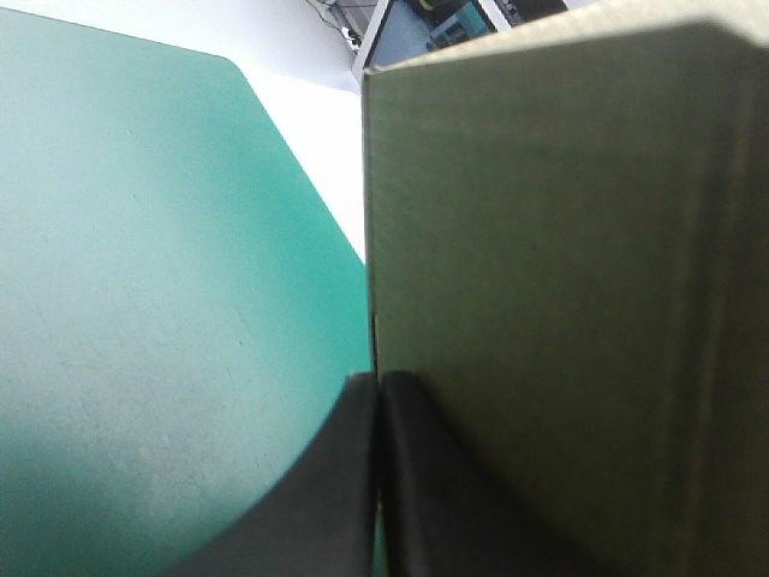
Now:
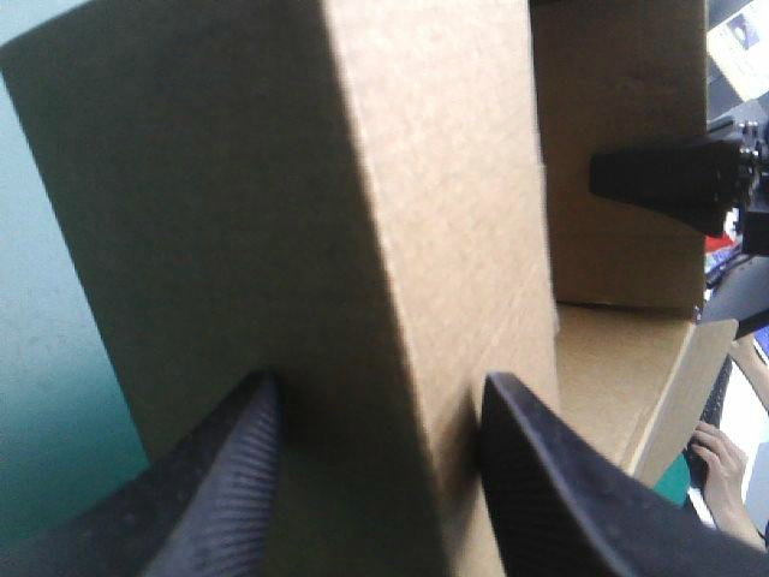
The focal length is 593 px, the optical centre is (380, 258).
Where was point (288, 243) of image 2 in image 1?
moved
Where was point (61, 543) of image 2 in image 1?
on the gripper
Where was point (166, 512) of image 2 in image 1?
on the gripper
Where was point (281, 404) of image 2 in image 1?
on the gripper
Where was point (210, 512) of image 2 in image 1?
on the gripper
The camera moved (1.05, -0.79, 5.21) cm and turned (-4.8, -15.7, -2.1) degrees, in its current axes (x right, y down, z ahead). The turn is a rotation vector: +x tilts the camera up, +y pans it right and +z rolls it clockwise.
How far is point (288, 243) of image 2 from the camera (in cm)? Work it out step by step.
Same point in image 1: it moved, so can't triangulate
Estimated depth ≈ 10.1 cm
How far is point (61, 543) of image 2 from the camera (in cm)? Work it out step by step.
Same point in image 1: it moves with the camera, so can't triangulate
Estimated depth ≈ 6.3 cm
